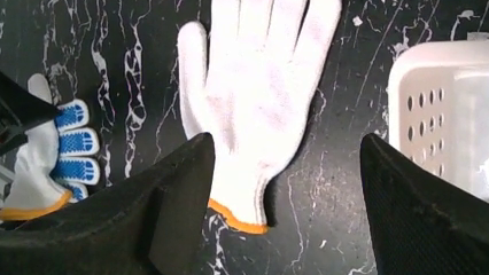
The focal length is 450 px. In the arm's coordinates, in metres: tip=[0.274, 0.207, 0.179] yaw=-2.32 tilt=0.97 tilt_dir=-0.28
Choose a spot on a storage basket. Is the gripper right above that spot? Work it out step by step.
Storage basket: pixel (428, 111)
Going straight down, the gripper lands at: (381, 120)
Offset right in the image ≈ 0.013 m
Offset up in the image ≈ 0.002 m
Image right, in the arm's axes = (cos(yaw), sin(yaw)) = (cos(-2.32), sin(-2.32)) = (-0.681, -0.732)
Image up, in the arm's axes = (-sin(yaw), cos(yaw)) = (0.732, -0.681)
Move = offset right · image right + offset up · image up = 0.013 · (-0.681, -0.732) + 0.002 · (0.732, -0.681) = (-0.007, -0.011) m
New position = tip + move = (0.274, 0.207) + (-0.007, -0.011) = (0.267, 0.196) m
Length of the move = √((-0.007)² + (-0.011)²) = 0.013 m
Lined up (within 0.02 m)? 0.013 < 0.02, so yes
